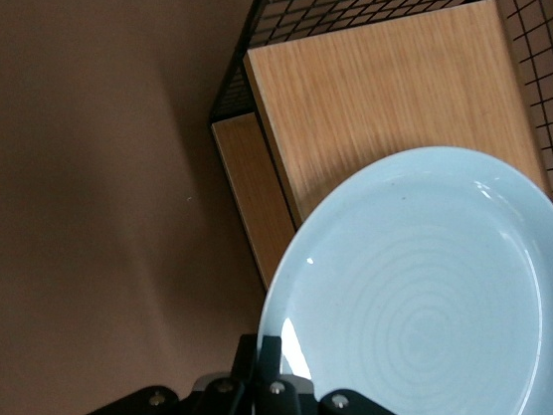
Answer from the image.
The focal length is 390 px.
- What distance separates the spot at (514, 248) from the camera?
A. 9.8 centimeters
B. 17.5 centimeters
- B
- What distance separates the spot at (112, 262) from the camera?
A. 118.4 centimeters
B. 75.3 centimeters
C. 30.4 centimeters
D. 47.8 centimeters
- C
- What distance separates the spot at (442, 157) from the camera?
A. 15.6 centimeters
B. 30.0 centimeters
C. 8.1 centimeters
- A
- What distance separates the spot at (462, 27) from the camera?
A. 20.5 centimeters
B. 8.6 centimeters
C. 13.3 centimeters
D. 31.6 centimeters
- A
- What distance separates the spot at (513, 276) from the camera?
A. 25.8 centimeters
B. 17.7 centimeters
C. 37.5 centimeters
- B
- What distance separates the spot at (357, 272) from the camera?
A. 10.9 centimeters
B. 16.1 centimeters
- B
